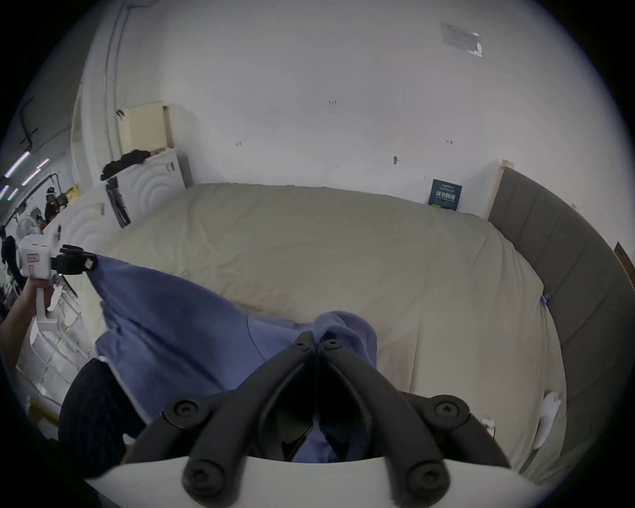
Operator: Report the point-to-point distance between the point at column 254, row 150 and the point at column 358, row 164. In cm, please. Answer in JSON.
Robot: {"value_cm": 66.7}
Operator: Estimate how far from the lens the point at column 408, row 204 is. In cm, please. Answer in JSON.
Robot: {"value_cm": 81.7}
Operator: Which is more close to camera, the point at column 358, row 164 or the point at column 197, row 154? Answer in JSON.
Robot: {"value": "point at column 358, row 164"}
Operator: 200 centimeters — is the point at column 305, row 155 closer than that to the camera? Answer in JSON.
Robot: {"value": true}
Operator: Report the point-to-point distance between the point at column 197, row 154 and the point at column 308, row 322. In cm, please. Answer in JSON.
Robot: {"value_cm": 160.3}
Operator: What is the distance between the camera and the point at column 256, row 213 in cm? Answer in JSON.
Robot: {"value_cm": 72.5}
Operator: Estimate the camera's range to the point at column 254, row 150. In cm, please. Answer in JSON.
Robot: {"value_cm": 105.5}
